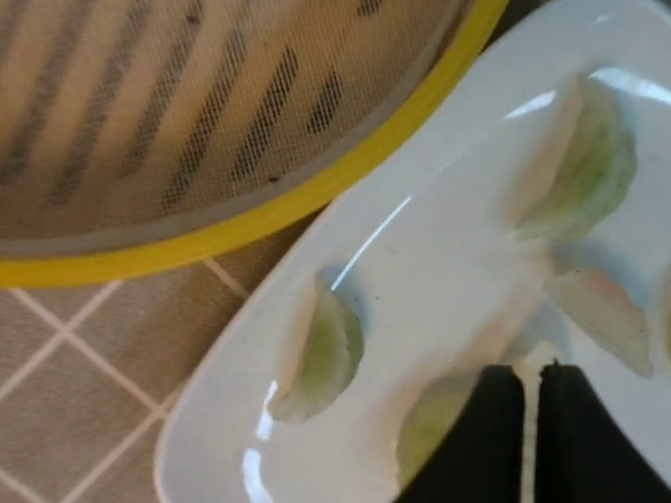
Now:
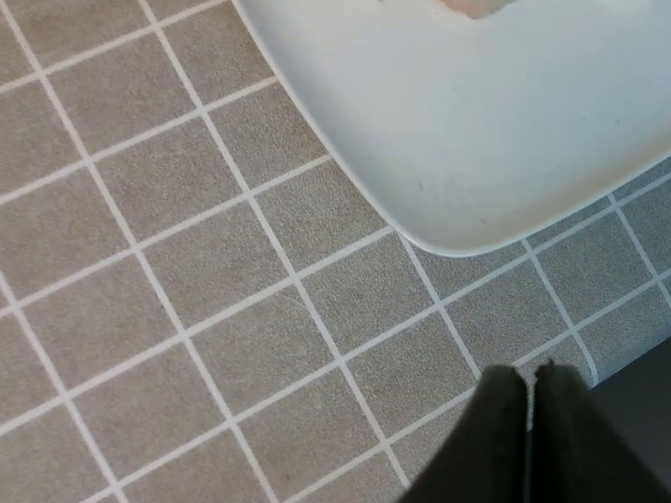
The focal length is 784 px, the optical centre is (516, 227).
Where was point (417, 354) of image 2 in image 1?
out of view
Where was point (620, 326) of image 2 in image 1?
out of view
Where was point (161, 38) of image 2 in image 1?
out of view
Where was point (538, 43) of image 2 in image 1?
hidden
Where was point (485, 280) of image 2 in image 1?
out of view
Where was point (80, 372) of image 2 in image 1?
out of view
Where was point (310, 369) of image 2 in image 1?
out of view
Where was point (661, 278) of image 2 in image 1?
out of view
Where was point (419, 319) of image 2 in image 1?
out of view
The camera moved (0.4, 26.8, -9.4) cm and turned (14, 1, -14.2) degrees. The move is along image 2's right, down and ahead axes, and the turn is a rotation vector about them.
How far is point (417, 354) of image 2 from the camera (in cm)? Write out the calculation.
Match in image 1: out of view, so can't triangulate
Depth ≈ 33.4 cm
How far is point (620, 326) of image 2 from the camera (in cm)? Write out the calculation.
Match in image 1: out of view, so can't triangulate
Depth ≈ 36.0 cm
